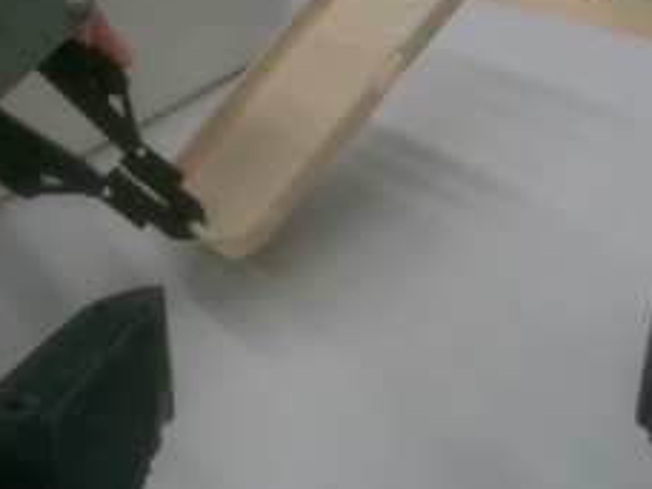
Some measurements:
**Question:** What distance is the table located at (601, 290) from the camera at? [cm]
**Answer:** 24.8

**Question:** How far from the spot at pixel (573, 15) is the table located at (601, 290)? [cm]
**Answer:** 29.0

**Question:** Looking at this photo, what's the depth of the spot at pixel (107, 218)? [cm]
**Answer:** 34.3

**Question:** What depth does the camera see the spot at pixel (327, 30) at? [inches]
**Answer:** 11.8

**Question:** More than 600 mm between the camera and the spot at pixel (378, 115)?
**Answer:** No

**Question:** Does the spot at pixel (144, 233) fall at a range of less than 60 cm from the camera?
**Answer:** Yes

